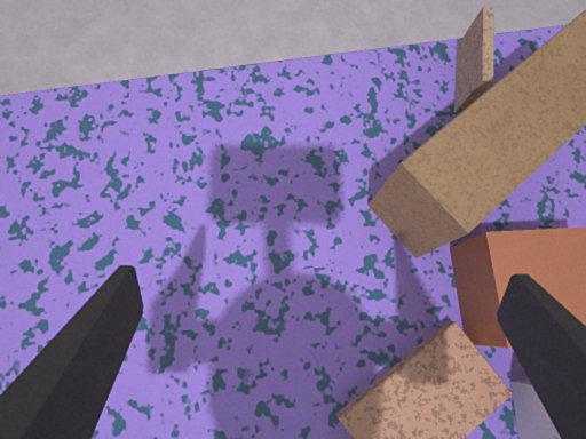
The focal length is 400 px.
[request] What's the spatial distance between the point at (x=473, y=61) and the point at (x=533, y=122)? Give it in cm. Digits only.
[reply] 7.4
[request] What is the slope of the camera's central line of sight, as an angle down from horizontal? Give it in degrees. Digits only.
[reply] 75
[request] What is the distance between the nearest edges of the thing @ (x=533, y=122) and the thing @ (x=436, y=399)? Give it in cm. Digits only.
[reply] 3.8
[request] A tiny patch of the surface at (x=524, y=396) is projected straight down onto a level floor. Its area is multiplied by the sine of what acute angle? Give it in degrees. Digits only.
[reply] 0
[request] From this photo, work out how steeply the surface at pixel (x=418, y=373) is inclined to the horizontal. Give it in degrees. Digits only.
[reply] 0
